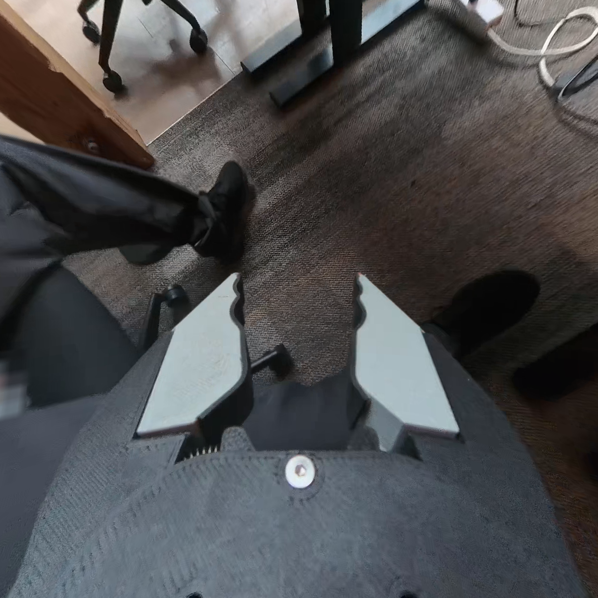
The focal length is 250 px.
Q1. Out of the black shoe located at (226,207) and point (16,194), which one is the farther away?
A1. The black shoe located at (226,207).

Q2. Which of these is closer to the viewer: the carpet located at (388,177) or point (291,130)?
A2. The carpet located at (388,177).

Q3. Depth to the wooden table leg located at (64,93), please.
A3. 25.9 inches.

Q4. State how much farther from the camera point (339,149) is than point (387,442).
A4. 27.8 inches.

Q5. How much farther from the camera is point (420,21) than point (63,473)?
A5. 29.5 inches.

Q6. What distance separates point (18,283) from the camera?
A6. 11.4 inches.

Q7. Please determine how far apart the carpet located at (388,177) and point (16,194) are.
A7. 30.1 inches.

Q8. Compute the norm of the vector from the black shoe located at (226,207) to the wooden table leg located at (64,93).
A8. 19.5 inches.

